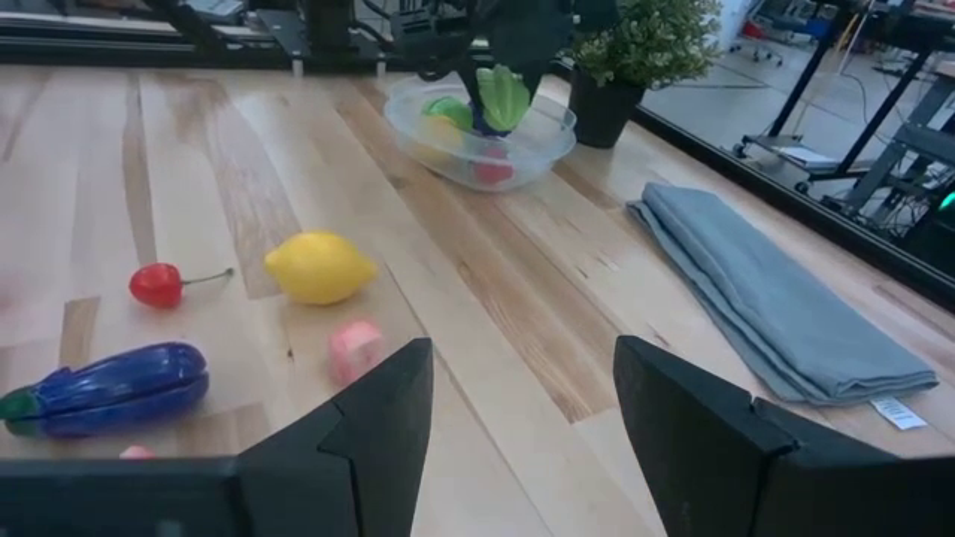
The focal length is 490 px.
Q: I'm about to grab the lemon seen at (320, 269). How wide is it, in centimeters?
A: 4.5 centimetres
